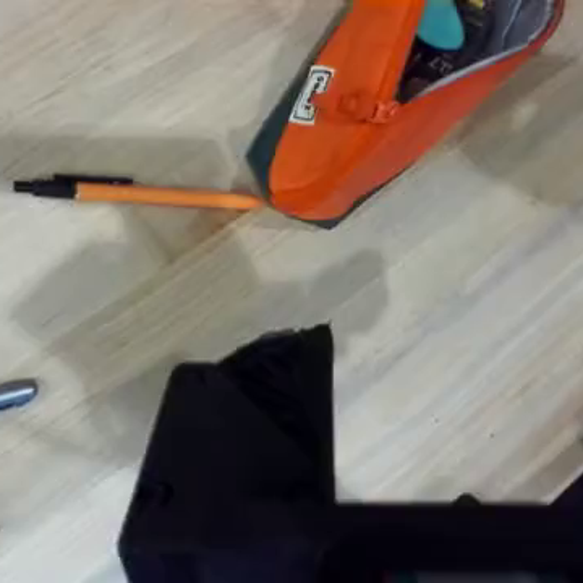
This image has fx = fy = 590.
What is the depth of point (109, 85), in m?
0.354
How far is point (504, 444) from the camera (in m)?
0.494
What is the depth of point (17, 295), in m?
0.349
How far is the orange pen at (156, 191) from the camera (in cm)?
34.3
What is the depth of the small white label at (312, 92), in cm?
36.8
